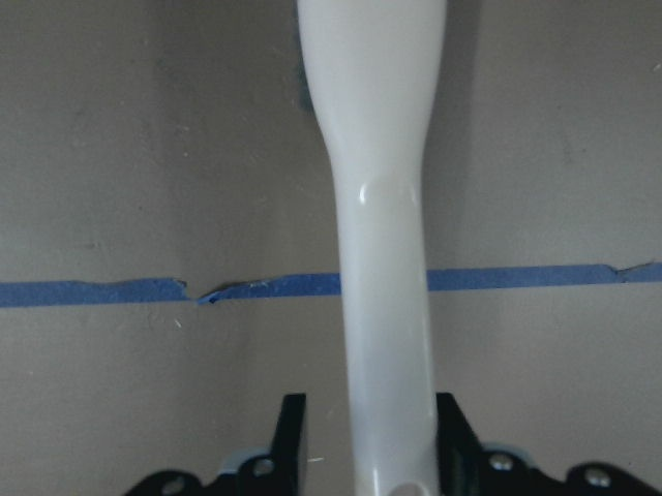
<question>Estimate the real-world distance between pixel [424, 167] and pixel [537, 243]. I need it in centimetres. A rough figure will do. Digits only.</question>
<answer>6</answer>
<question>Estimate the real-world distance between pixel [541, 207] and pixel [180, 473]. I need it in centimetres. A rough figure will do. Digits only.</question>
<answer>17</answer>
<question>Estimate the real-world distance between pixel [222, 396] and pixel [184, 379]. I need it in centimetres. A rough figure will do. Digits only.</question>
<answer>2</answer>
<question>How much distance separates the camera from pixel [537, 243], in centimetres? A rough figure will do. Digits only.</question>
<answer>21</answer>
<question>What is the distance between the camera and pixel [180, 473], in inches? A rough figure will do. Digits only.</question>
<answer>4</answer>
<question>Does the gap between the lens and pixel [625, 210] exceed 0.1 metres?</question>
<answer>Yes</answer>
